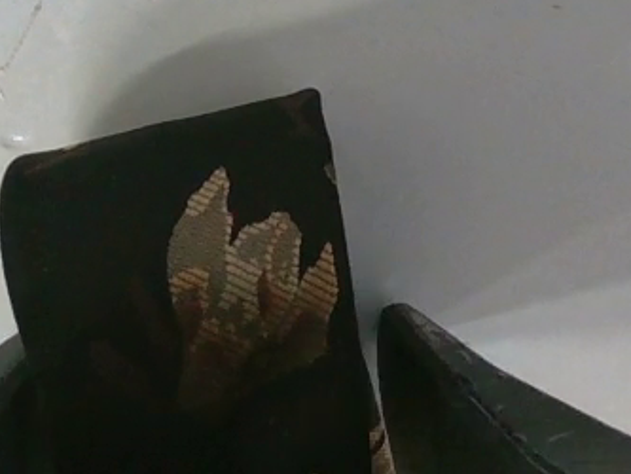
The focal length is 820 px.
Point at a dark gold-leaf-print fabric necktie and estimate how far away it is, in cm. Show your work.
Pixel: (171, 224)
Edges: (52, 442), (368, 379)
Apparent size = sqrt((368 - 52)**2 + (442 - 379)**2) = 322 px
Physical size ~ 4.3 cm
Distance = focal length * physical size / apparent size = 820 * 4.3 / 322 = 11.0 cm
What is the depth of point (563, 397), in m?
0.158
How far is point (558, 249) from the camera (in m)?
0.141
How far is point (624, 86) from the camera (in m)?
0.126
